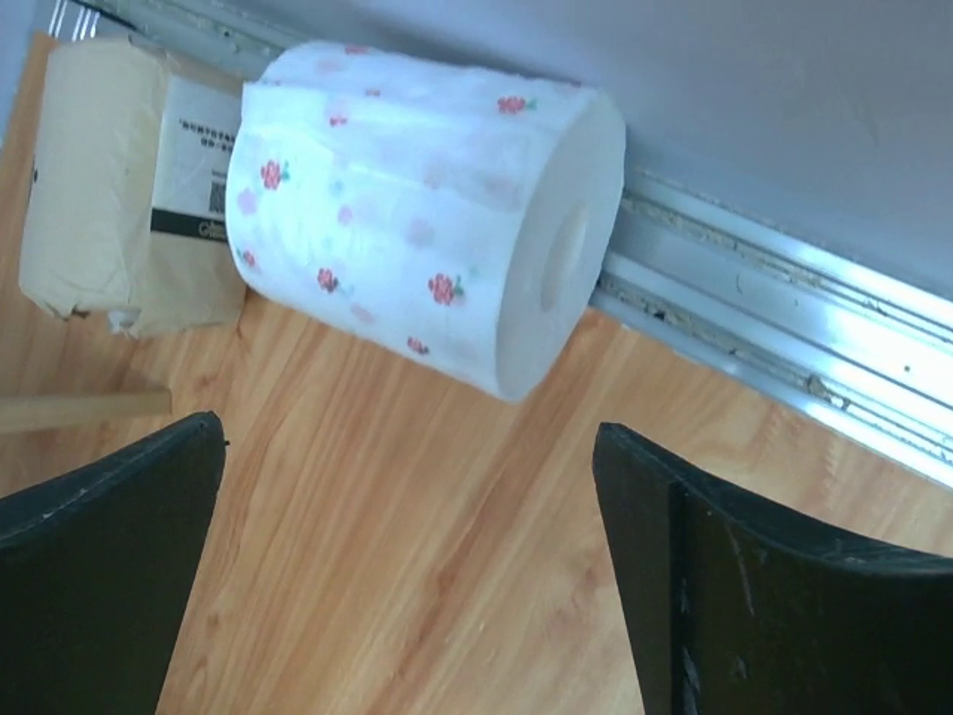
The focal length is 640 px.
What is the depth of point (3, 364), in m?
0.473
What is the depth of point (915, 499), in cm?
22.2
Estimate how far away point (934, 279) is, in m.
0.230
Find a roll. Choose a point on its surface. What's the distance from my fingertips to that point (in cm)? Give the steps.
Where the fingertips would meet: pixel (405, 431), depth ~ 14.9 cm
Roll: pixel (426, 172), depth ~ 19.4 cm
Forward = object depth - fingertip depth = 19.4 - 14.9 = 4.5 cm
Right of the fingertips ~ 0.5 cm
Down from the fingertips ~ -7.3 cm
Distance = sqrt(forward**2 + right**2 + down**2) = sqrt(4.5**2 + 0.5**2 + (-7.3)**2) = 8.6 cm
